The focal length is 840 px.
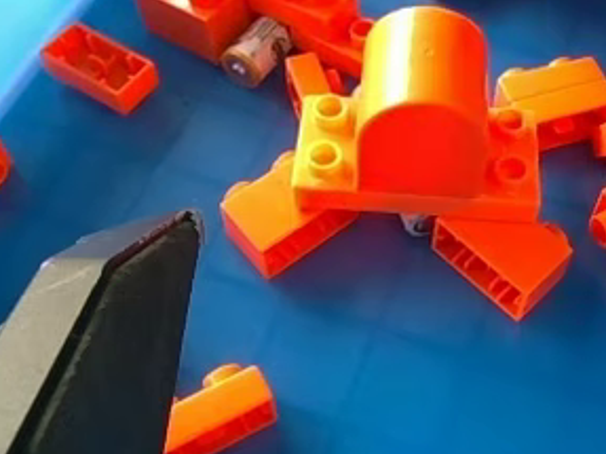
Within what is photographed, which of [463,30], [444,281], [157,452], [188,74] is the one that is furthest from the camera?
[188,74]

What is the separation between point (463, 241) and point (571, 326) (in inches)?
1.33

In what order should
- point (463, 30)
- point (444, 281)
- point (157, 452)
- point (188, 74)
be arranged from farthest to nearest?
point (188, 74)
point (444, 281)
point (463, 30)
point (157, 452)

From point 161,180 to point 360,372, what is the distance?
74mm

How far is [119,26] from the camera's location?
25.3 cm

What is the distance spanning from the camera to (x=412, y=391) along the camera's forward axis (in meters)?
0.191

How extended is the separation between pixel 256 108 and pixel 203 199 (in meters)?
0.032

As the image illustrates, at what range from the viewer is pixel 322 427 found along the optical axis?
188mm

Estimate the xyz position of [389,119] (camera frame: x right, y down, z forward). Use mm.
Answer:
(18, -22, 169)

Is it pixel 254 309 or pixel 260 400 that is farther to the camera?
pixel 254 309

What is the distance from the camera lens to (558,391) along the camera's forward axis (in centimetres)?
18.8

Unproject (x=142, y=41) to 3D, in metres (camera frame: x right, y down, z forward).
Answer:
(-0.046, -0.054, 0.249)

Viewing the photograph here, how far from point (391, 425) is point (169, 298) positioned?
10.6cm

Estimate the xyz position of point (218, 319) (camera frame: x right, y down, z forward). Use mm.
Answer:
(-19, 22, 203)

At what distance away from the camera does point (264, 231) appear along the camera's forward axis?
19.9 centimetres

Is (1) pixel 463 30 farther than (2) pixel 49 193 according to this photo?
No

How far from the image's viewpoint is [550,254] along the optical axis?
0.190 m

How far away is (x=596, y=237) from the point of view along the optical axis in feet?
0.665

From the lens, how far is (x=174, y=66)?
244 mm

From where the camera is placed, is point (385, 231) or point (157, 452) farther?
point (385, 231)

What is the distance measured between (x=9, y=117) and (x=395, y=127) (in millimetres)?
119

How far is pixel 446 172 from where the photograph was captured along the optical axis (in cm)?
18.1

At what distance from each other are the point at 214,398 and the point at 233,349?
0.070 feet
